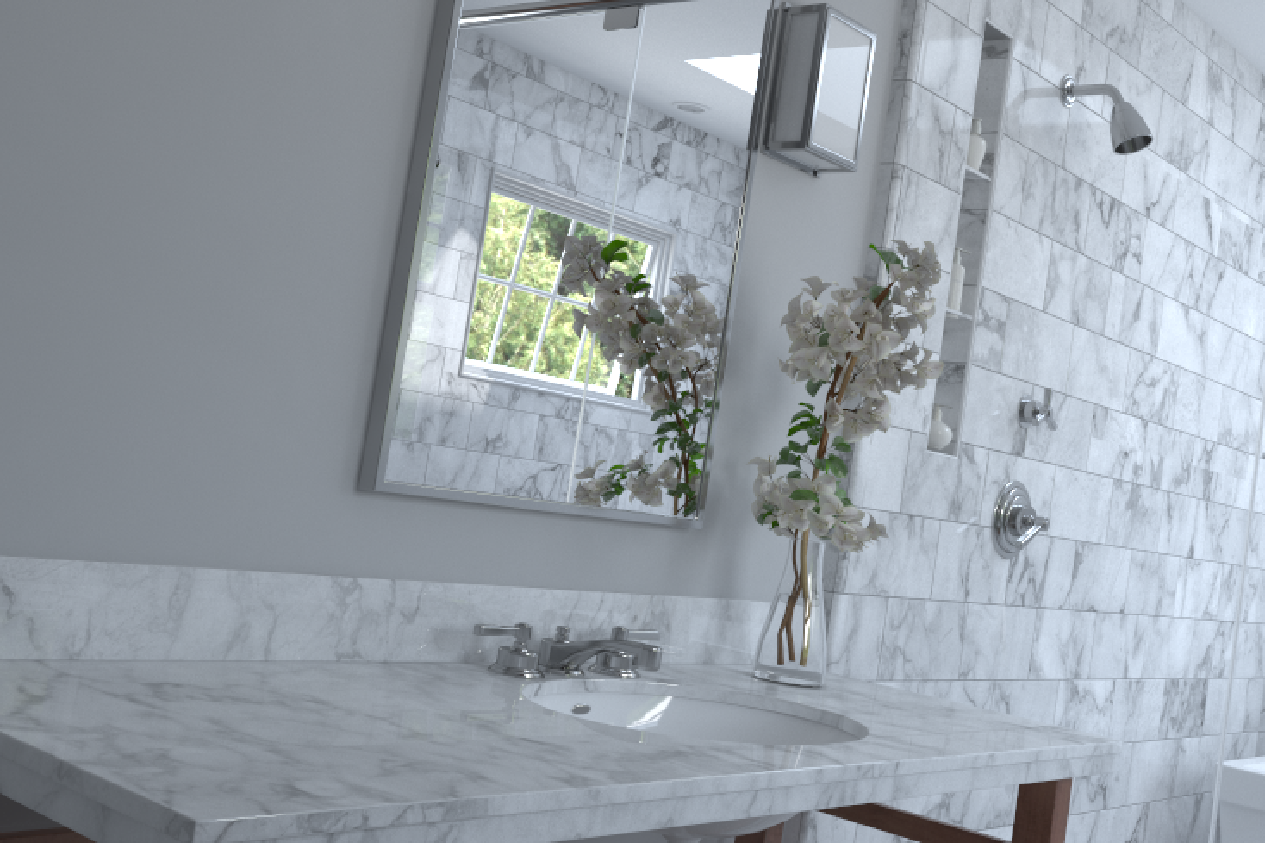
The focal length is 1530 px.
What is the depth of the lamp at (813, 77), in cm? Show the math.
Edge pixels: (830, 8), (808, 170)
Actual size ~ 28.5 cm
Size in the image = sqrt((830 - 808)**2 + (170 - 8)**2) = 163 px
Depth = focal length * actual size / size in the image = 1530 * 28.5 / 163 = 267.5 cm
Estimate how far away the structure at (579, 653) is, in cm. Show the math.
Edge pixels: (474, 634), (655, 634)
Actual size ~ 26.0 cm
Size in the image = 655 - 474 = 181 px
Depth = focal length * actual size / size in the image = 1530 * 26.0 / 181 = 219.8 cm
